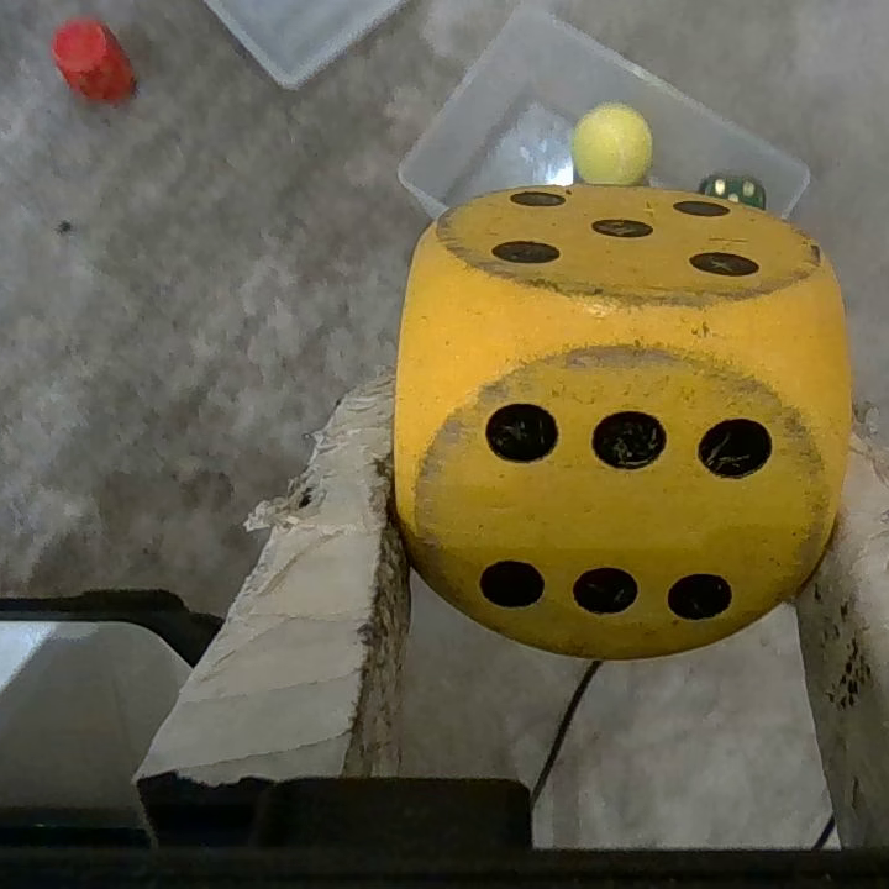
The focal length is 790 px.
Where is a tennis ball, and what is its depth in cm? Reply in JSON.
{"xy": [609, 146], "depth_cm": 61.9}
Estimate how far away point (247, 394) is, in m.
0.666
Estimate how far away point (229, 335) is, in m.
0.674
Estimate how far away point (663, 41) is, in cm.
69.3
